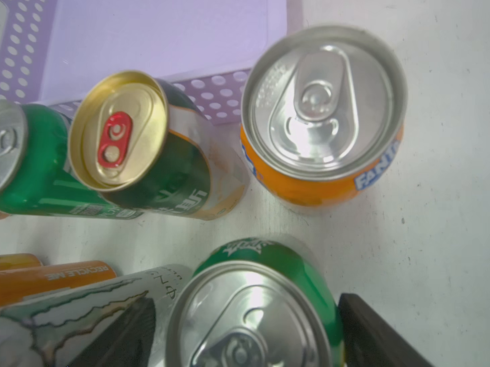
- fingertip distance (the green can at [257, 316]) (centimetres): 2.6
